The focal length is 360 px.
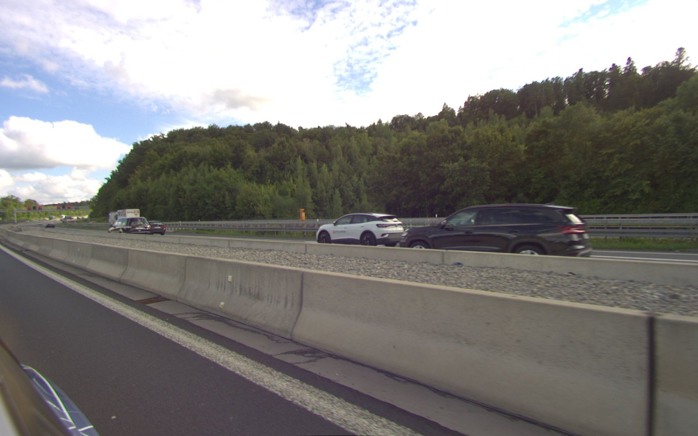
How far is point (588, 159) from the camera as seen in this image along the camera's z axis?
138 feet

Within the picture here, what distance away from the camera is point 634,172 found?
3705 cm

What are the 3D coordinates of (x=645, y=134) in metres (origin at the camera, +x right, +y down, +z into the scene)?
(30.43, -8.03, 36.52)

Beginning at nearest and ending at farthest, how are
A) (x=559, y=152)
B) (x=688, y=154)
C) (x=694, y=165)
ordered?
(x=694, y=165) → (x=688, y=154) → (x=559, y=152)

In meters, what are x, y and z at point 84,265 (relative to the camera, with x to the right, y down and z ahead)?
(-8.46, 1.55, 11.84)

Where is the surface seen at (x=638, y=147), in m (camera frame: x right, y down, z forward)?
(30.40, -6.94, 37.36)

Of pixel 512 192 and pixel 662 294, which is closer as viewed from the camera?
pixel 662 294

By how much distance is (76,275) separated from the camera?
1093 cm

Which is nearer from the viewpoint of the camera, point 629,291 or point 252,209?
point 629,291

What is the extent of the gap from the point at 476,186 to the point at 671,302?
148 feet

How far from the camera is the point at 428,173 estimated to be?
52.4 meters

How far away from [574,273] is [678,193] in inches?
1653

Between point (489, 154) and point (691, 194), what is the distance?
22089 millimetres

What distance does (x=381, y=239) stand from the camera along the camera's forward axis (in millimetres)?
15365

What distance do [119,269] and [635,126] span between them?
158 feet

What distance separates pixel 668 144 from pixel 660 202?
545 centimetres

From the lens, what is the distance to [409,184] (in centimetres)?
5040

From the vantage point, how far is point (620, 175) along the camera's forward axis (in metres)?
38.9

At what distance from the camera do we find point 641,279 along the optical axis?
168 inches

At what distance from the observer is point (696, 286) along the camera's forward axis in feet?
12.5

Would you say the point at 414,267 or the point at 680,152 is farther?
the point at 680,152

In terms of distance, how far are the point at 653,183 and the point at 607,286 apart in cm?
4702

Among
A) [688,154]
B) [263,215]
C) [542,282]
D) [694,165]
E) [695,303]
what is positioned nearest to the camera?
[695,303]
